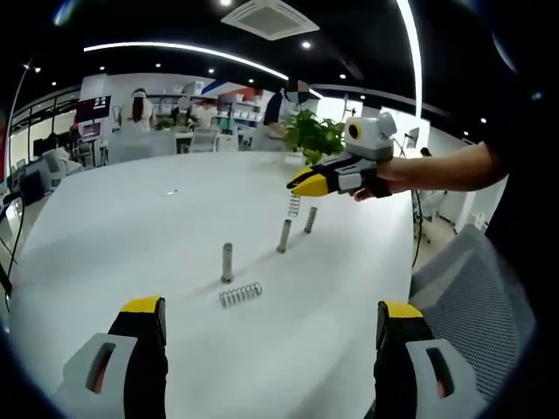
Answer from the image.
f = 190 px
Along the viewing direction, how far away is the spot at pixel [166, 250] in cm? Tell me briefly.
25.1 cm from the camera.
I'd like the distance from the camera to the spot at pixel [238, 125]. In cm, please. Tell me briefly.
Close to 469.2 cm.
What distance is the spot at pixel [224, 265] from the camera at in cm? Tell me briefly.
Around 21.4 cm.
